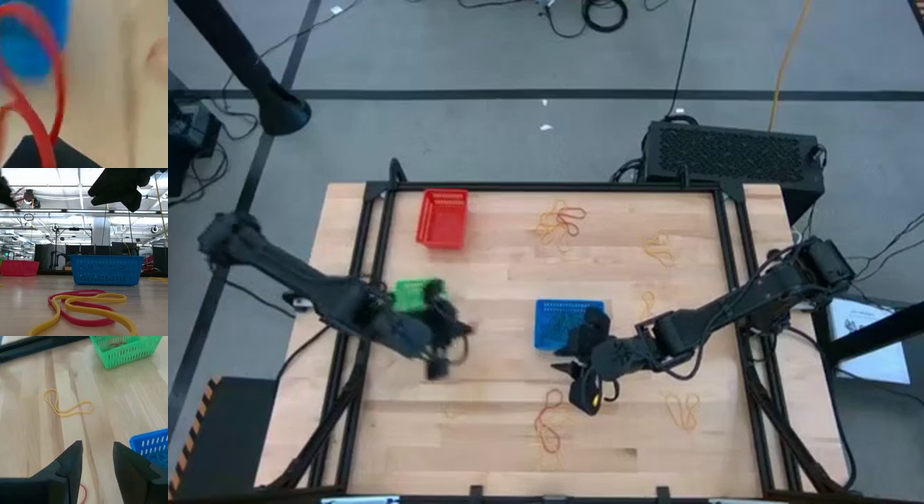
Operator: Looking at this photo, what's the depth of point (35,88) (centimetres)? No need to be exact.
Robot: roughly 29 centimeters
Operator: Is point (12,166) further back in the scene than point (69,120)? (Y/N)
Robot: N
Operator: Would you say point (129,163) sits under 10 centimeters away from the camera? (Y/N)
Robot: N
Operator: what depth is point (115,44) at
Give it in centimetres. No need to be exact.
Robot: roughly 33 centimeters
